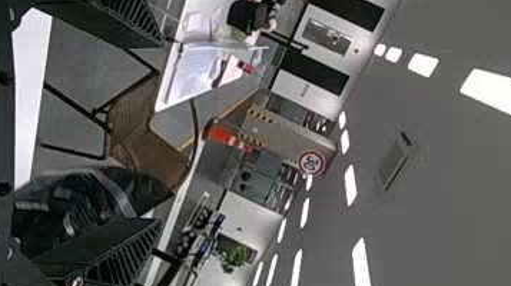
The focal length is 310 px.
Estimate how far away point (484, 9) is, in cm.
361.1
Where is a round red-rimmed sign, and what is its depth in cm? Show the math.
Position in the image: (311, 160)
Opposite edges: (299, 163), (325, 163)
Span in pixels = 325 − 299 = 26 px
Physical span ≈ 43.5 cm
Depth = focal length × physical span / span in pixels = 310 × 43.5 / 26 = 518.7 cm
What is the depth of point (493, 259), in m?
1.98
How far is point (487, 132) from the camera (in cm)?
259.5
